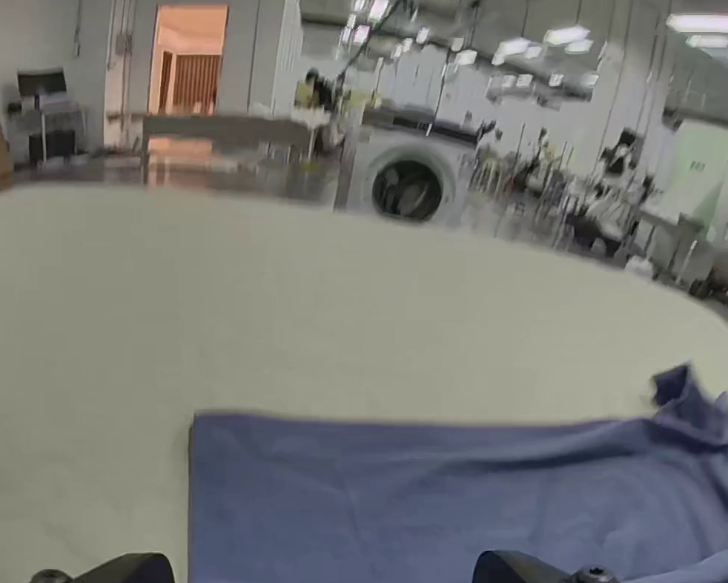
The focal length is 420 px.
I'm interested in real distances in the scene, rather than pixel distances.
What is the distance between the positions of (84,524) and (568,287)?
82.9cm

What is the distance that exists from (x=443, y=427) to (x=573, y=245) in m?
5.089

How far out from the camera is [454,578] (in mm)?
190

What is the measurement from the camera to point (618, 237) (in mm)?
4565

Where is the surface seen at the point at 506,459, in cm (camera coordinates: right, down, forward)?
(10.7, 11.9, 28.0)

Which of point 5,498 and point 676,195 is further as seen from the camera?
point 676,195

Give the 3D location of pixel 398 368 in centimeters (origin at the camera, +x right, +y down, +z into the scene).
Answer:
(3.2, 6.9, 37.6)

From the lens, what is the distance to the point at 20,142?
4107 millimetres

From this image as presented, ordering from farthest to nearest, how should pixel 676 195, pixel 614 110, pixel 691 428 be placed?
pixel 614 110, pixel 676 195, pixel 691 428

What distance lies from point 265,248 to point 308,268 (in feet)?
0.279

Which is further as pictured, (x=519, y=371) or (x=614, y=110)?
(x=614, y=110)

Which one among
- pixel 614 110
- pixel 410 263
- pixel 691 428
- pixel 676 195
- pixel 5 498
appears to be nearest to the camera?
pixel 5 498

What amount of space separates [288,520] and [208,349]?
0.596 ft

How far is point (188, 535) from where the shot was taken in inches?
7.08

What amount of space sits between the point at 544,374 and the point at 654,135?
7996mm

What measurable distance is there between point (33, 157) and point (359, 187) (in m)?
4.903

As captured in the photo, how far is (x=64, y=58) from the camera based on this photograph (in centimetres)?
452.0

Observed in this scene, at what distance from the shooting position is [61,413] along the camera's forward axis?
23.0 centimetres

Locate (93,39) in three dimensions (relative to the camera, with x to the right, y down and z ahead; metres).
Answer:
(-3.670, -3.850, 4.578)

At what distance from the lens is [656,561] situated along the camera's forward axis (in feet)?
0.703

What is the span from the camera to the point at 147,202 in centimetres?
74.6

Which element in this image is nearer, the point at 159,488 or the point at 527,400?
the point at 159,488

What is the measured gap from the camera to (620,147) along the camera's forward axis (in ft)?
14.221
